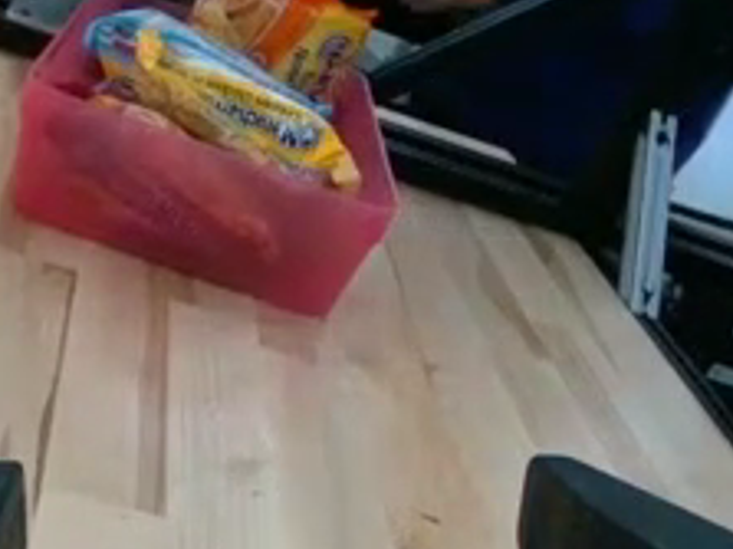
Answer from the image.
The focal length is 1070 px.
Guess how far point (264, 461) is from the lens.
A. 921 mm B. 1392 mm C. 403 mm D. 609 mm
C
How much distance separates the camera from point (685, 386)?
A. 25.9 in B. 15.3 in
A
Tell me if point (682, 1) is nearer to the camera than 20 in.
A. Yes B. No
B
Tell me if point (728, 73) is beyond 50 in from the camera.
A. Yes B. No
B
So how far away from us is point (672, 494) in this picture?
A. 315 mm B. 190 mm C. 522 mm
C
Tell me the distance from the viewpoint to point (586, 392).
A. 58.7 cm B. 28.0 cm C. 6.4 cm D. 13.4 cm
A
